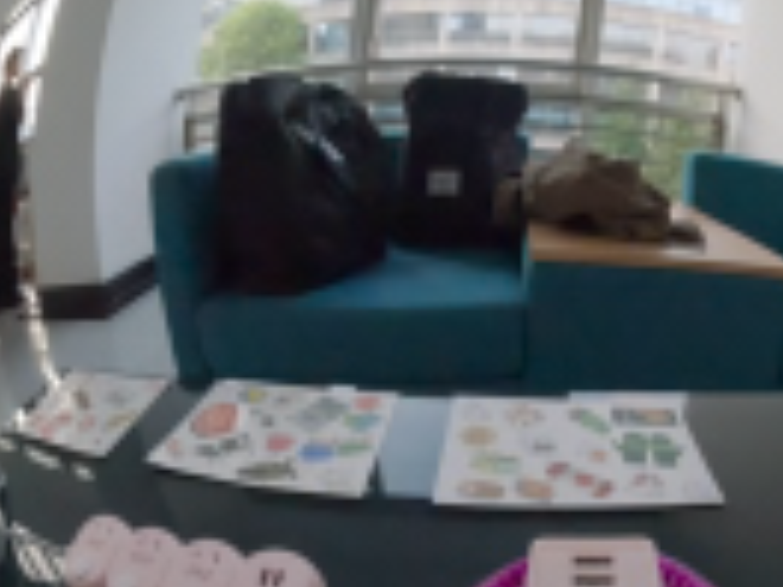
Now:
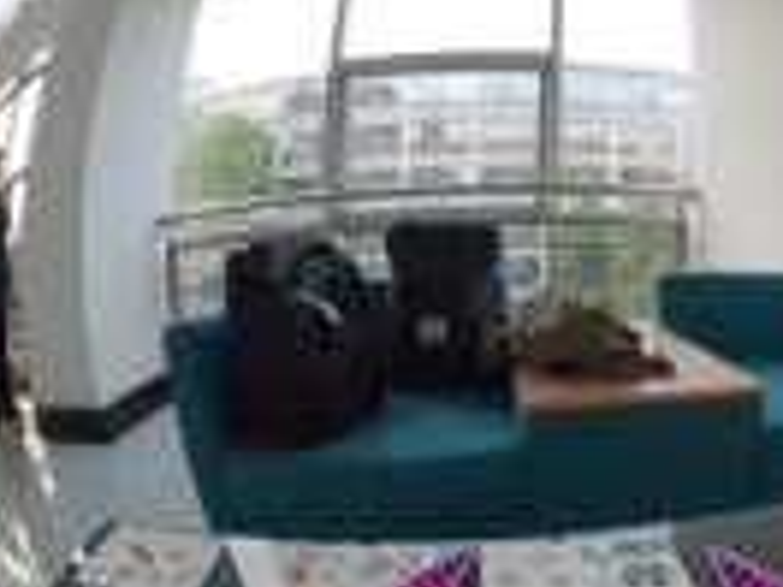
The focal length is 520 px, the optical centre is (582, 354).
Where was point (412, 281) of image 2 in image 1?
[426, 132]
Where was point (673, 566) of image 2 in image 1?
[684, 441]
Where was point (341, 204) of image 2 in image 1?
[368, 73]
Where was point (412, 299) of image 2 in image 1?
[424, 150]
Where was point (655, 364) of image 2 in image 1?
[682, 233]
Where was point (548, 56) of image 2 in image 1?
out of view
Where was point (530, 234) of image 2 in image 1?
[564, 119]
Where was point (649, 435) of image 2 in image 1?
[668, 306]
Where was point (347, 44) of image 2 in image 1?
out of view
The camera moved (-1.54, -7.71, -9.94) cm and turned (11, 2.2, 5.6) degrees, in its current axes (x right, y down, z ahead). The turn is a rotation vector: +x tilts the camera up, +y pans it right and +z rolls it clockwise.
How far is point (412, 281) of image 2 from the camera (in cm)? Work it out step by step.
Match in image 1: (426, 132)
Lens distortion: too large to triangulate
Estimated depth: about 124.7 cm
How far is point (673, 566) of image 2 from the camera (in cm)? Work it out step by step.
Match in image 1: (684, 441)
Lens distortion: too large to triangulate
Estimated depth: about 51.9 cm
